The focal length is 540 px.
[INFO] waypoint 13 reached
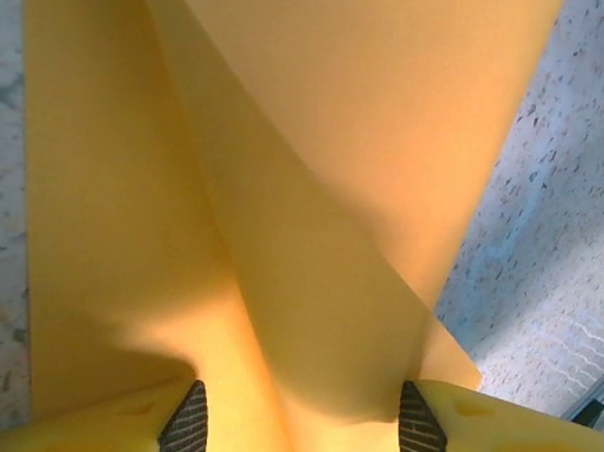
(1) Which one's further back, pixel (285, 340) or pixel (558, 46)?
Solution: pixel (558, 46)
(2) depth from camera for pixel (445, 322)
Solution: approximately 159 millimeters
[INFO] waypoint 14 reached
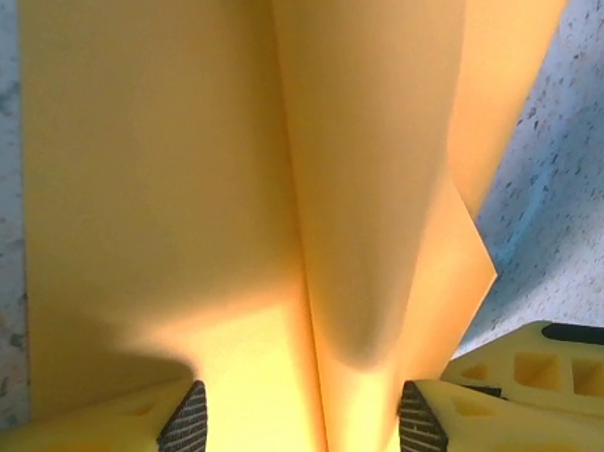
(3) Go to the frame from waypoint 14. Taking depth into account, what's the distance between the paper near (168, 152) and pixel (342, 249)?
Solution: approximately 32 millimeters
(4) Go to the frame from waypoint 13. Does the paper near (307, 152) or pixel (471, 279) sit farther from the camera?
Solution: pixel (471, 279)
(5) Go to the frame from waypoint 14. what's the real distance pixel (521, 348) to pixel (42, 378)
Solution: approximately 112 millimeters
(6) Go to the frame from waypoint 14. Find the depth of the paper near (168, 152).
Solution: approximately 68 millimeters
